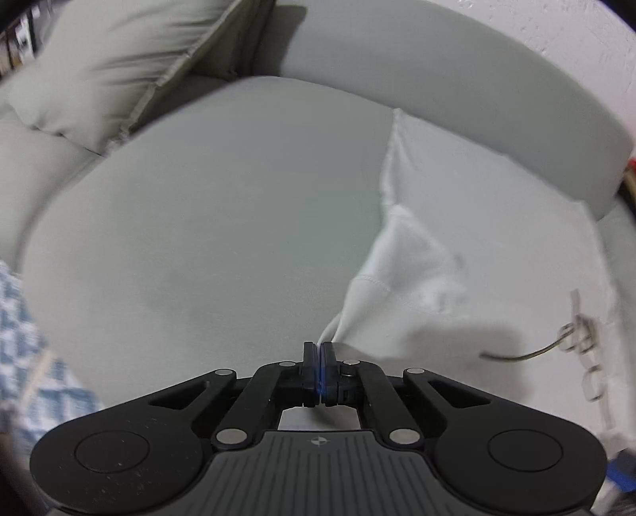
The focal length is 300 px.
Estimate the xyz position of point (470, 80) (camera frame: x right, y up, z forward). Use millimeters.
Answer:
(286, 370, 411)

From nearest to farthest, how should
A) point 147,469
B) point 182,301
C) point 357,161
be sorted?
1. point 147,469
2. point 182,301
3. point 357,161

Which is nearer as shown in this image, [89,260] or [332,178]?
[89,260]

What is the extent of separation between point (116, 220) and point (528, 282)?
437 mm

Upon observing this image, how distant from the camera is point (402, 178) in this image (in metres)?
0.33

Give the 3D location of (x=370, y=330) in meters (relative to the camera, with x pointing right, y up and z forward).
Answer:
(0.034, -0.036, 0.190)

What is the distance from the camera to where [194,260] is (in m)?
0.23

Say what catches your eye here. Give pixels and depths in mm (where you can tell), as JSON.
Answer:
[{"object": "curved backrest", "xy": [477, 91], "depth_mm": 418}, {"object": "blue-white patterned cloth", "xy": [24, 357]}, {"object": "grey sofa seat", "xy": [199, 218], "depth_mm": 253}, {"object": "shirt", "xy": [457, 238], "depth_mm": 280}]

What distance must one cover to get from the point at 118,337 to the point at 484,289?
313mm

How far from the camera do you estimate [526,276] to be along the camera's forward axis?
0.876ft

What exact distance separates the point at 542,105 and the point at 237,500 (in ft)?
2.21

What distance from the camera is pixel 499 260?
273 mm

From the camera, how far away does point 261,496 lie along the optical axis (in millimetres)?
41

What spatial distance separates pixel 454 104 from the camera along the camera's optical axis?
0.45 metres

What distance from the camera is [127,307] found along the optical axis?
0.19 metres

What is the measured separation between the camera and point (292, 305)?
0.21m

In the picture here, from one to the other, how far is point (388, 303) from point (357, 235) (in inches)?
3.06

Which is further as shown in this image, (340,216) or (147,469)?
(340,216)
